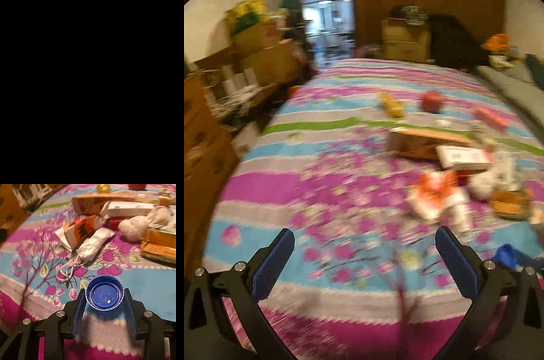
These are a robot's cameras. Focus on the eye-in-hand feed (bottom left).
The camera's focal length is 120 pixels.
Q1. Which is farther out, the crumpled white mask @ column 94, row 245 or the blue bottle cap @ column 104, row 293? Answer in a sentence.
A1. Of the pair the crumpled white mask @ column 94, row 245 and the blue bottle cap @ column 104, row 293, the one farther out is the crumpled white mask.

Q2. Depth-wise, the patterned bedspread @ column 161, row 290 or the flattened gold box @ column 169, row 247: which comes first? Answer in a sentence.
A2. Of the patterned bedspread @ column 161, row 290 and the flattened gold box @ column 169, row 247, the camera is closer to the patterned bedspread.

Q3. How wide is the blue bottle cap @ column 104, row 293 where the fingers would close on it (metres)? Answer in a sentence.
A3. A grasp on the blue bottle cap @ column 104, row 293 requires a jaw opening of about 0.039 metres.

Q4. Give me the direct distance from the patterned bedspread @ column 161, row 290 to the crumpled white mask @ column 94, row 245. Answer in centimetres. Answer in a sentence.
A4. The actual distance between the patterned bedspread @ column 161, row 290 and the crumpled white mask @ column 94, row 245 is close to 12.1 centimetres.

